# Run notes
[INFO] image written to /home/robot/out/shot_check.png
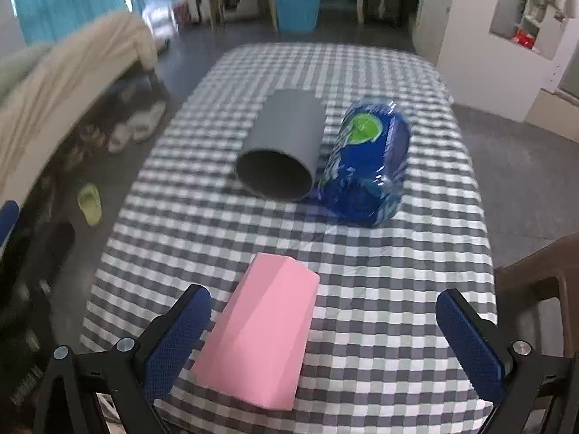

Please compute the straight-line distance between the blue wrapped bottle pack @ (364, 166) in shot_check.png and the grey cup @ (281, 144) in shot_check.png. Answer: 0.07 m
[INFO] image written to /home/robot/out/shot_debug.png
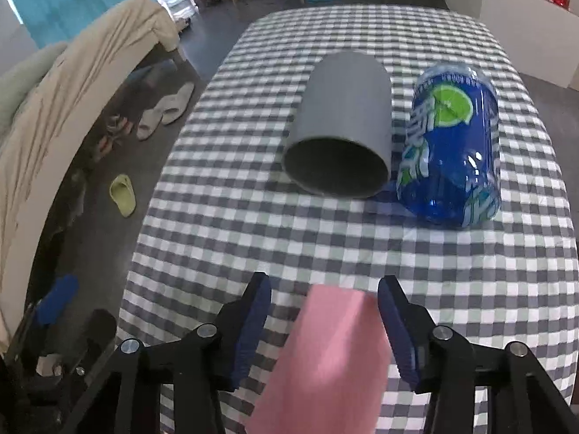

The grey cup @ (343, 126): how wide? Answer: 0.06 m
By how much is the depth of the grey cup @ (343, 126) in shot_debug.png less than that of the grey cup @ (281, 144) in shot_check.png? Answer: 0.06 m
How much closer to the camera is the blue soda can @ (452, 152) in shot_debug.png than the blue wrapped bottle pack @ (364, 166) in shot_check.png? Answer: 0.06 m
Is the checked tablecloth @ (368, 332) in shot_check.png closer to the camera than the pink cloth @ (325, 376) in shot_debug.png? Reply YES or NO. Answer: NO
